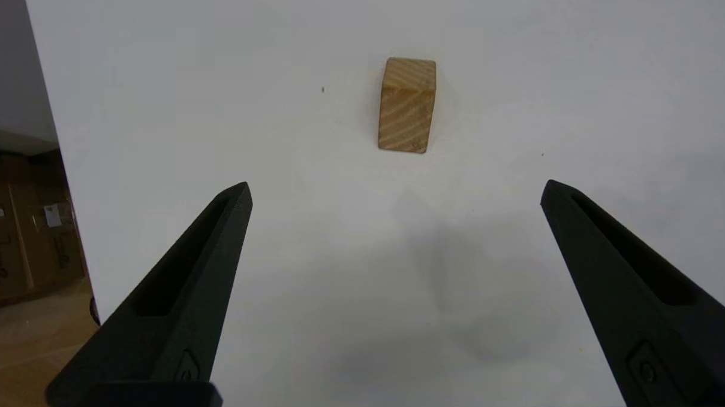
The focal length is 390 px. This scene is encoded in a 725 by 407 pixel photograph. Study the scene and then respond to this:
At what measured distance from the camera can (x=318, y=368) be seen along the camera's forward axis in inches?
7.73

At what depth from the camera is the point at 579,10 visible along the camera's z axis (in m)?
0.192

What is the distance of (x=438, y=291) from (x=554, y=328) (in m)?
0.060

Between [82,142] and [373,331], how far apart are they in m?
0.188

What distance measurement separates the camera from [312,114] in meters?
0.203

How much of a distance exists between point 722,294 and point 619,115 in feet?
0.325

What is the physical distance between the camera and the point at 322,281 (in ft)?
0.651

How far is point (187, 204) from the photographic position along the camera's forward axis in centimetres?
20.7

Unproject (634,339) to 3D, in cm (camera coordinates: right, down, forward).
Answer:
(5.7, 2.9, 7.9)

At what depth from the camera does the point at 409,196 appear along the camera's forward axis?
196 mm

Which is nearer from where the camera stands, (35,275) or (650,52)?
(650,52)

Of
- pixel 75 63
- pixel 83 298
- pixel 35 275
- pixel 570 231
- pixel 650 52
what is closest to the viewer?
pixel 570 231

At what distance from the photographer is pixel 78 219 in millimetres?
211

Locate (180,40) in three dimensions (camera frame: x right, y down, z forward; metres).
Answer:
(-0.098, -0.088, 0.212)

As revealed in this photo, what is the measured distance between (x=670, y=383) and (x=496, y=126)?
0.475 ft

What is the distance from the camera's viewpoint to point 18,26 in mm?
449

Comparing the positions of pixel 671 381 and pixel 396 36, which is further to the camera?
pixel 396 36

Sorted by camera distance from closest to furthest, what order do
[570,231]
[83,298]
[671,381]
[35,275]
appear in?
1. [671,381]
2. [570,231]
3. [35,275]
4. [83,298]

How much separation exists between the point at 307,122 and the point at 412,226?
7.6cm

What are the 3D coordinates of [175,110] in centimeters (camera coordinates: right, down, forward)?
(-10.0, -5.0, 21.1)

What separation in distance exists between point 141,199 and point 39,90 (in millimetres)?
555

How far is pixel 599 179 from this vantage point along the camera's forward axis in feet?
0.614

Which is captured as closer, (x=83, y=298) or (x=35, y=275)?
(x=35, y=275)
